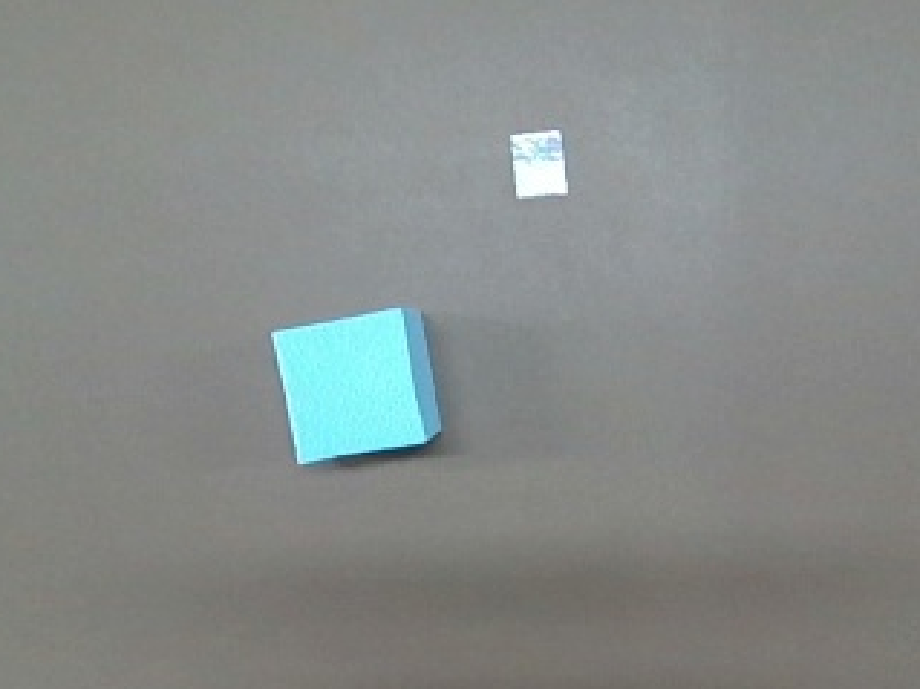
The blue block measures 65 millimeters across.
The distance separating the small white tag at (537, 159) and the blue block at (359, 376) is roughly 135 millimeters.
